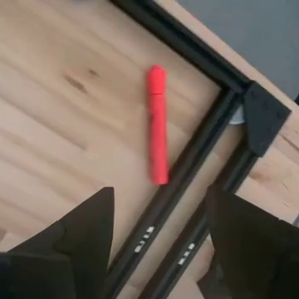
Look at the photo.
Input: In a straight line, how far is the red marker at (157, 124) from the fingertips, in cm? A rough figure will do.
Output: The gap is 17 centimeters.
